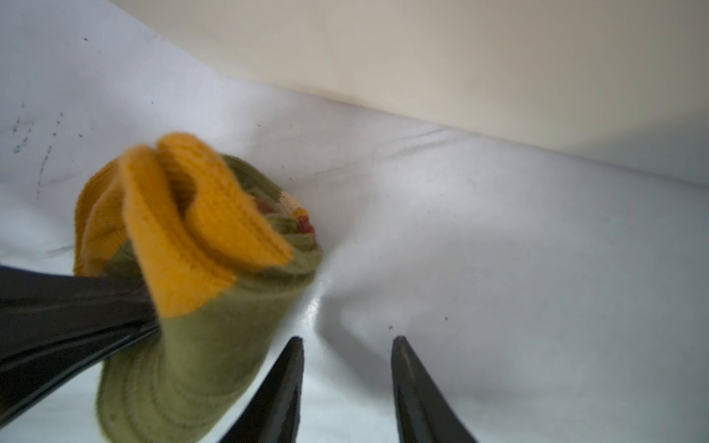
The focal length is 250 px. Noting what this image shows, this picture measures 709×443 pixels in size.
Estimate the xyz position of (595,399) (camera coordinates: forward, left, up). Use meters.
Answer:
(0.089, -0.089, -0.063)

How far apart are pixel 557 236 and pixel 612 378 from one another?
50 millimetres

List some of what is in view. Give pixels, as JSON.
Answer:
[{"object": "socks", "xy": [199, 306]}]

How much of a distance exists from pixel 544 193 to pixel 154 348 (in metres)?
0.145

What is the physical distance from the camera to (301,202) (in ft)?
0.350

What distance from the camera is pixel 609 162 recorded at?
8.3 centimetres

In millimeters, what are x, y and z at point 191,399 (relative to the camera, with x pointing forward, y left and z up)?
(74, 46, -53)

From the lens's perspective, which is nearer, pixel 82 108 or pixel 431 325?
pixel 431 325

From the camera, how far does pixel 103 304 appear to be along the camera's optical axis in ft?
0.251

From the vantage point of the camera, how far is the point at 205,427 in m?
0.083

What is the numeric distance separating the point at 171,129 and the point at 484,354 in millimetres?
163

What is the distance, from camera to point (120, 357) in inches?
3.41

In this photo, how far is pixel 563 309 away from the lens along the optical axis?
0.089 meters

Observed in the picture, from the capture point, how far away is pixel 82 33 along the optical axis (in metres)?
0.126

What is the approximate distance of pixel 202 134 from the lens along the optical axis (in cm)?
11.4

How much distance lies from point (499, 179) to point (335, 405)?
0.111 meters

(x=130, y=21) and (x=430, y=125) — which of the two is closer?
(x=430, y=125)

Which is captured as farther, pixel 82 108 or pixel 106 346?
pixel 82 108
